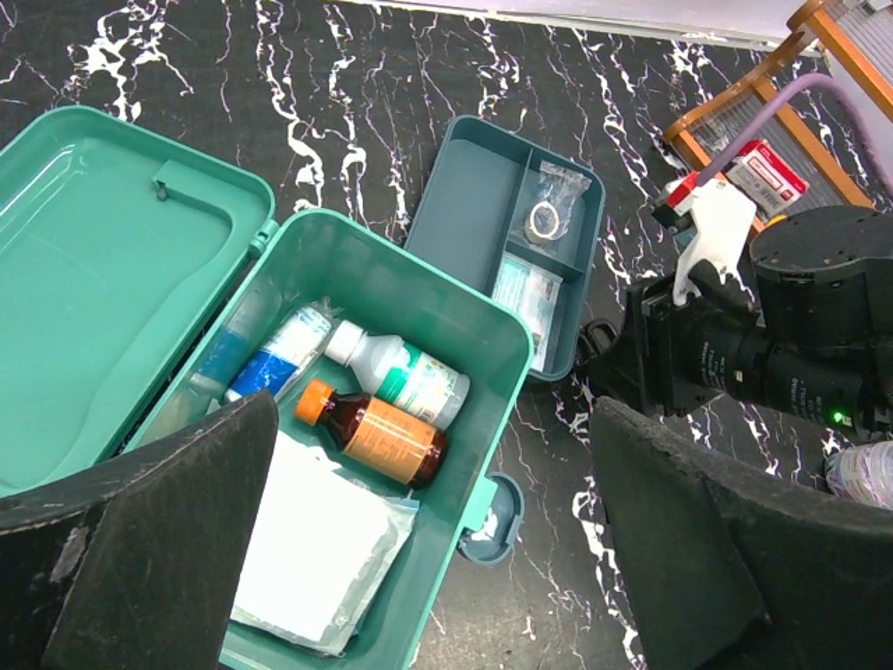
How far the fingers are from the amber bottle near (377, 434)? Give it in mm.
About 207 mm
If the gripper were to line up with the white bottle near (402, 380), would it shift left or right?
Left
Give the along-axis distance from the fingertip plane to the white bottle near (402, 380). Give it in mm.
About 133 mm
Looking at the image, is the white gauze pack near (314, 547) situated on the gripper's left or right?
Left
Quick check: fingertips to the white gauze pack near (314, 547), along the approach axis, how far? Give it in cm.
About 2.2 cm
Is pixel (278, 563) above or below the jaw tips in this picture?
Below
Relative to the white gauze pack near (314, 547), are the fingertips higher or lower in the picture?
Higher
